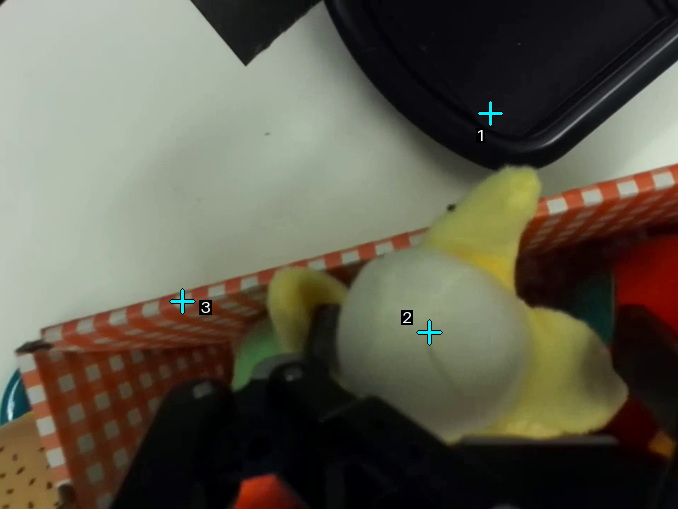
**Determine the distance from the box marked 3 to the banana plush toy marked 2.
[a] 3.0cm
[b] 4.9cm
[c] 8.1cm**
[c]

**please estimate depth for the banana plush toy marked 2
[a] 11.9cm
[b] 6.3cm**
[a]

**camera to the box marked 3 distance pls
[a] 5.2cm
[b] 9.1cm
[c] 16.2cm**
[c]

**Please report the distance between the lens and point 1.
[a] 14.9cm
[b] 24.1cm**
[b]

